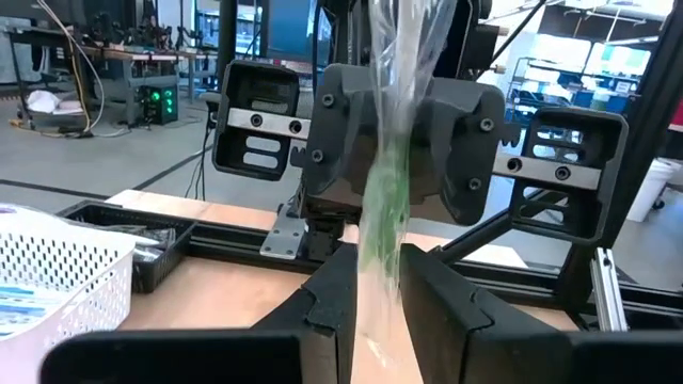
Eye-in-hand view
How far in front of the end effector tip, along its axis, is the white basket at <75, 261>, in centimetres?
21.0 centimetres

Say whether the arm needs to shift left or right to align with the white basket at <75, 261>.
left

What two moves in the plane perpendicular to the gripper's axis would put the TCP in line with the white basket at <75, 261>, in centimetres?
28.9 centimetres left / 13.0 centimetres down

